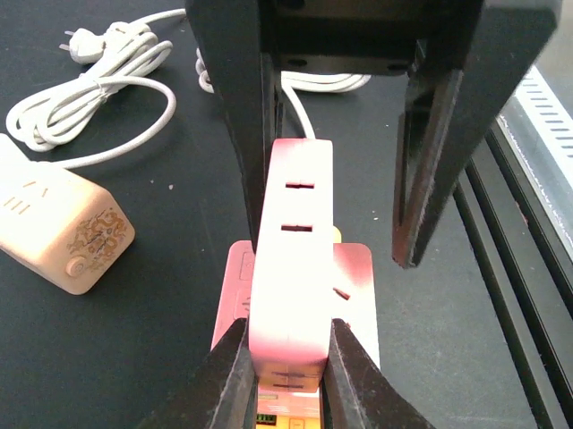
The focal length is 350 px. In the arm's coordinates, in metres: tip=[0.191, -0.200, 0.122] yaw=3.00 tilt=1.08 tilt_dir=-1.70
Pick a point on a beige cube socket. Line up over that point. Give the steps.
Beige cube socket: pixel (64, 227)
Spot straight below the gripper: (290, 338)
Gap right in the image: about -0.128 m
Gap up in the image: about 0.079 m
Image right, in the arm's axes = (cos(yaw), sin(yaw)) = (cos(3.00), sin(3.00)) = (-0.990, 0.141)
Image up, in the arm's axes = (-sin(yaw), cos(yaw)) = (-0.141, -0.990)
Move = gap right * image right + gap up * image up = -0.128 * (-0.990, 0.141) + 0.079 * (-0.141, -0.990) = (0.116, -0.096) m
Target = tip + move = (0.191, -0.200) + (0.116, -0.096) = (0.307, -0.296) m
Distance to move = sqrt(0.116^2 + (-0.096)^2) = 0.151 m
Lined up before moving (within 0.02 m)? 0.151 >= 0.02, so no
